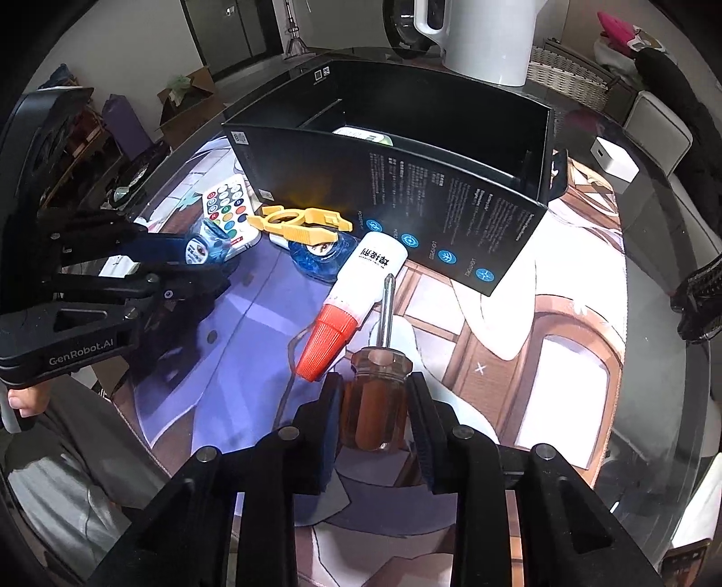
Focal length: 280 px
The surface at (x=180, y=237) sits 136 mm from the camera.
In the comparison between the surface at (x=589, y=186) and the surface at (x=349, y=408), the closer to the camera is the surface at (x=349, y=408).
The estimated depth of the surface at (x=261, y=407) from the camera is 130 mm.
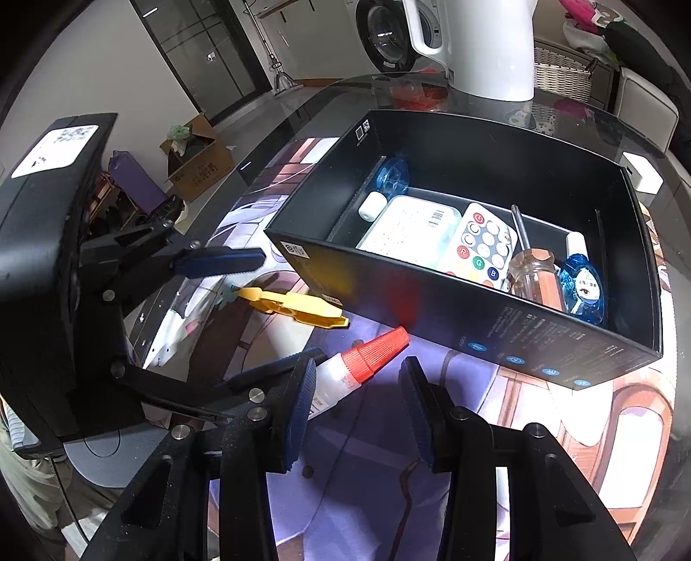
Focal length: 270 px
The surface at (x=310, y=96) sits 1548 mm from the camera.
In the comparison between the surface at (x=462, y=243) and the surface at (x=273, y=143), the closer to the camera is the surface at (x=462, y=243).
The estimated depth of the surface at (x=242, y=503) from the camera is 43 mm.
